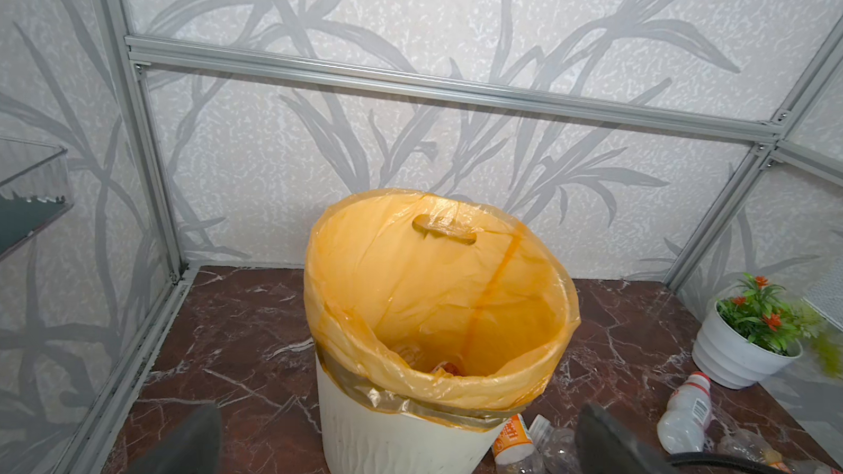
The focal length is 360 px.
The gap between the jaw tips and the bin at pixel (433, 283) is about 438 millimeters.
